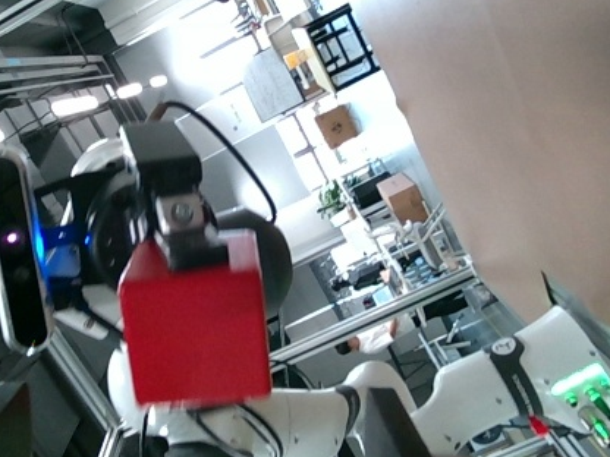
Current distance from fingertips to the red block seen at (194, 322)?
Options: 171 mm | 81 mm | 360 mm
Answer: 81 mm
